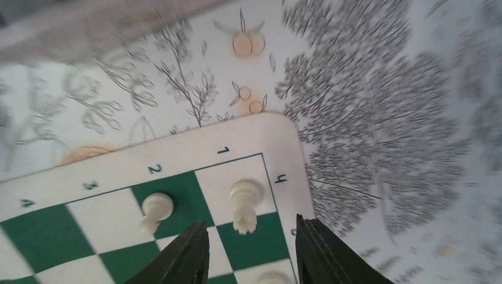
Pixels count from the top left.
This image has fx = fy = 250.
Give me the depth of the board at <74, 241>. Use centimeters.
14.7 cm.
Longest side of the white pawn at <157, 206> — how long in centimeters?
2.1 cm.
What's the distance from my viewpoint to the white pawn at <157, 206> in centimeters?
13.4 cm.
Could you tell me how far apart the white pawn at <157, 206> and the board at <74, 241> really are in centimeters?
6.1 cm.
